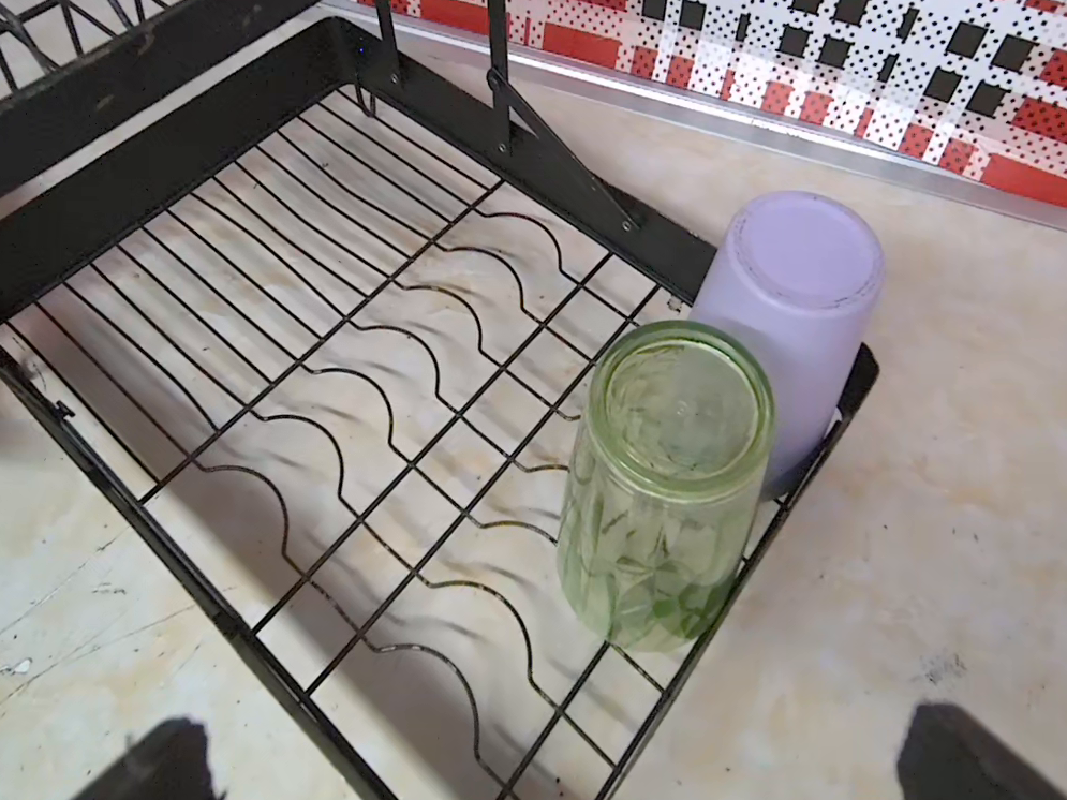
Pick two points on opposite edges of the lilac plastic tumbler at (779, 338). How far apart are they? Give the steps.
Physical size ≈ 6.7 cm
Endpoints: (693, 306), (851, 365)
Size in pixels = √((851 − 693)² + (365 − 306)²) = 169 px
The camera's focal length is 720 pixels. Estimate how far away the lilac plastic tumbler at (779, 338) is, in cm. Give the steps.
Distance = focal length × physical size / size in pixels = 720 × 6.7 / 169 = 28.5 cm
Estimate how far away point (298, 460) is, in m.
0.383
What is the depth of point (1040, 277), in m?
0.477
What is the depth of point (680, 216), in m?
0.496
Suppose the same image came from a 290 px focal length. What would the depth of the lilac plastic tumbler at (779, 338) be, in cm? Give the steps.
Distance = focal length × physical size / size in pixels = 290 × 6.7 / 169 = 11.5 cm
